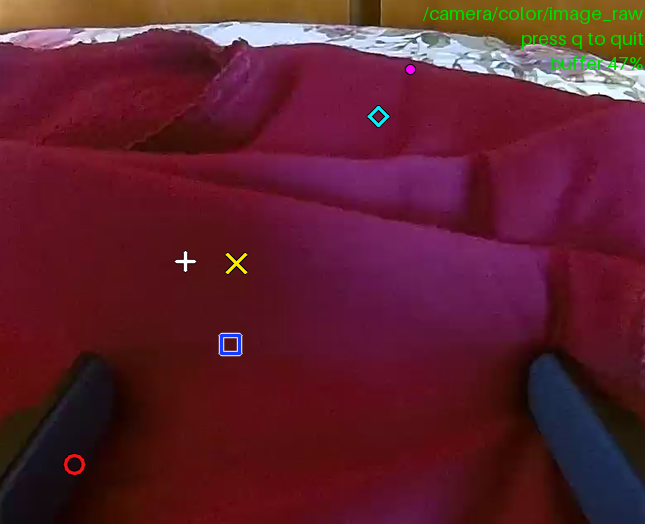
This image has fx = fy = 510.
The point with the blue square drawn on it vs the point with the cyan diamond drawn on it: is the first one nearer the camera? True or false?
True.
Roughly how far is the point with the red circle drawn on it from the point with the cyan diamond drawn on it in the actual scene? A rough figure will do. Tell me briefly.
approx 12 cm
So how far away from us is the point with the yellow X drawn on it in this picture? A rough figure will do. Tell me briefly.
The point with the yellow X drawn on it sits about 10 cm away.
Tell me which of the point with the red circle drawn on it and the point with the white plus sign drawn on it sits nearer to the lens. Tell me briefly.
Looks like the point with the red circle drawn on it.
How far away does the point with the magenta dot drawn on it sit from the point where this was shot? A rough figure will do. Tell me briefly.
15 cm or so.
